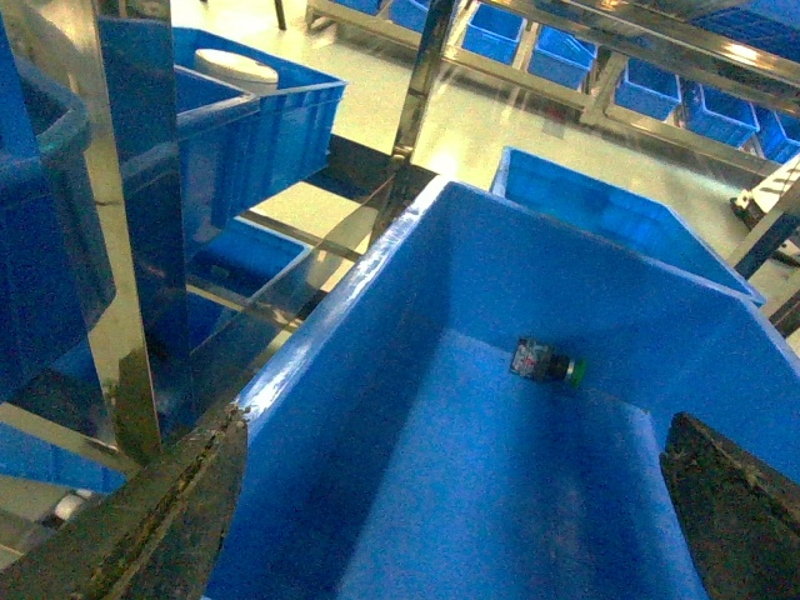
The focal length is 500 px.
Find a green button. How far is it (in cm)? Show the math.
Position in the image: (549, 360)
Endpoints: (514, 354), (582, 376)
Span in pixels = sqrt((582 - 514)^2 + (376 - 354)^2) = 71 px
Actual span ≈ 8.0 cm
Depth = focal length * actual span / span in pixels = 500 * 8.0 / 71 = 56.3 cm
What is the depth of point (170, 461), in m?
0.078
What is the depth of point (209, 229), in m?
0.584
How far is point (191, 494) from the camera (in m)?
0.075
